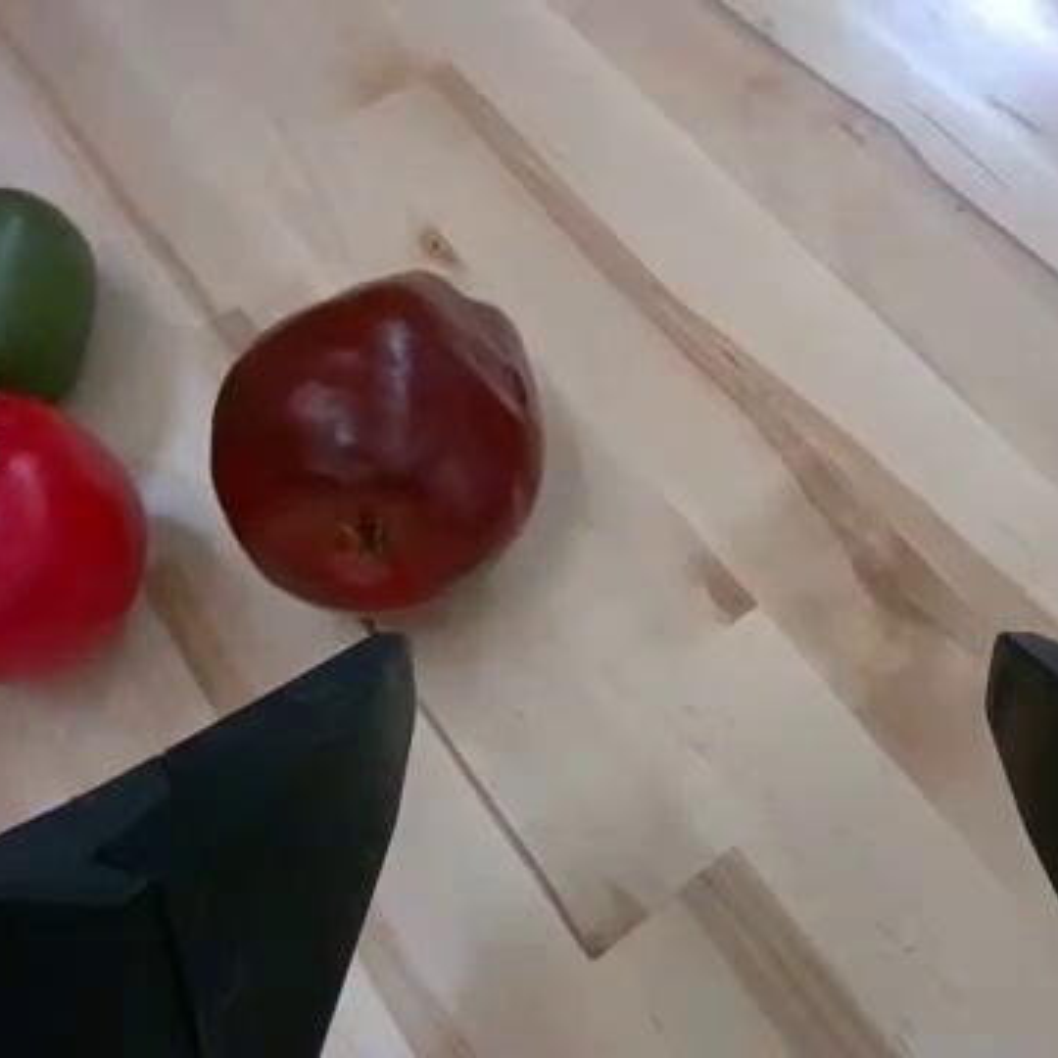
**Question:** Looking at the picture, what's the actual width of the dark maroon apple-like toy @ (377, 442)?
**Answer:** ~7.6 centimeters

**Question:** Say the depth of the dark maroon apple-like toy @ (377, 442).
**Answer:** ~20.0 centimeters

